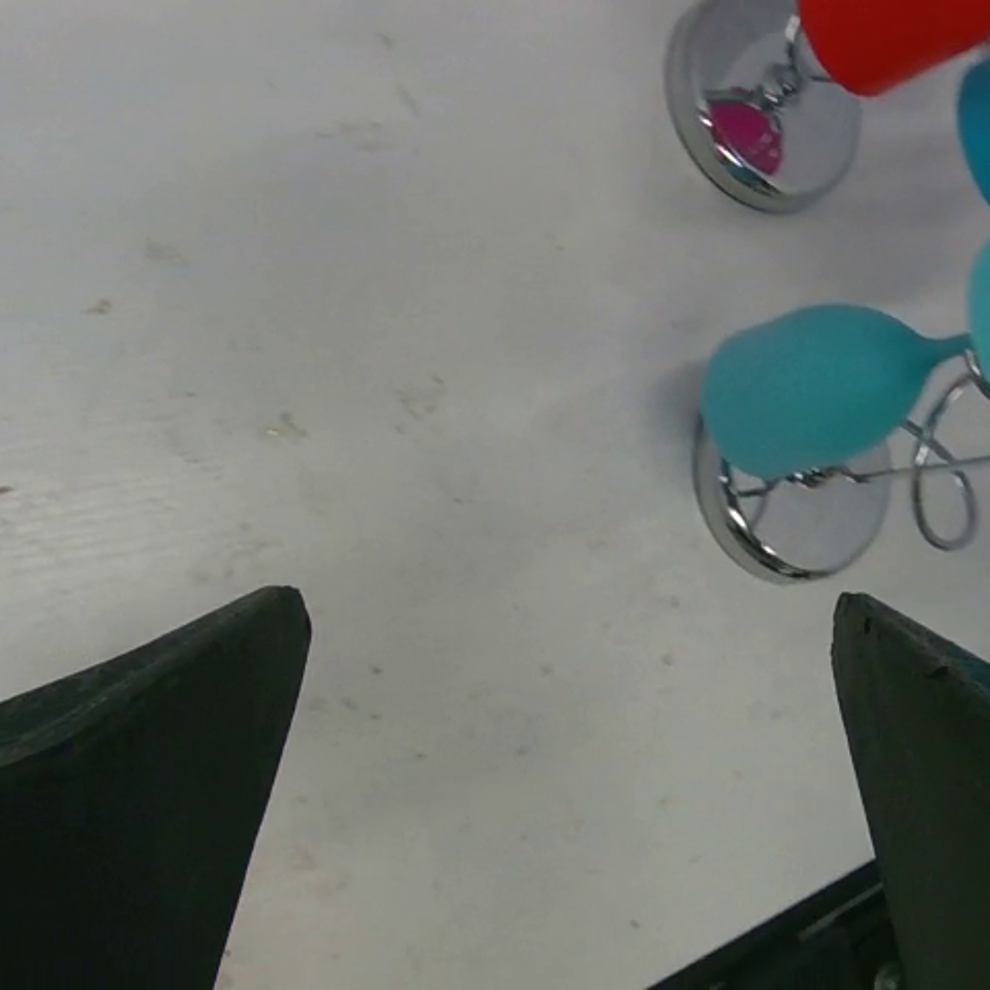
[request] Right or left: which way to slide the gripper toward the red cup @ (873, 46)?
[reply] That's right.
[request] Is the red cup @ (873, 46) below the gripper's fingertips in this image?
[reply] No.
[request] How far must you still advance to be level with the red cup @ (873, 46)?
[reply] The red cup @ (873, 46) is 11.7 inches ahead.
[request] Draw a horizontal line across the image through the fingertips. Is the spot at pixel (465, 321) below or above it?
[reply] In the image, the spot at pixel (465, 321) is above the fingertips.
